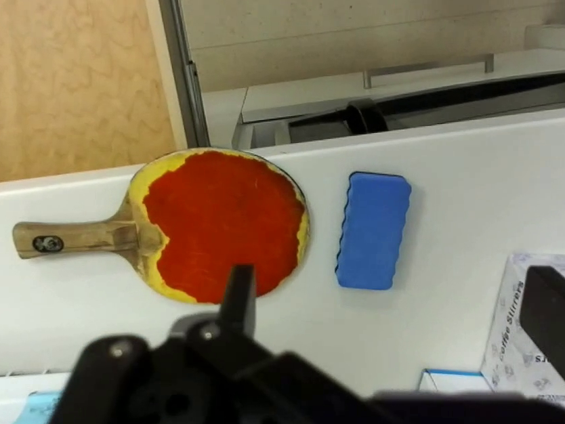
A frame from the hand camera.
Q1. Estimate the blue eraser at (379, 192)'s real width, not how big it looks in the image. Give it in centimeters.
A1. Around 5.5 cm

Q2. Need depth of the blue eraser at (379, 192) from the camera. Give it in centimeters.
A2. Around 43.3 cm

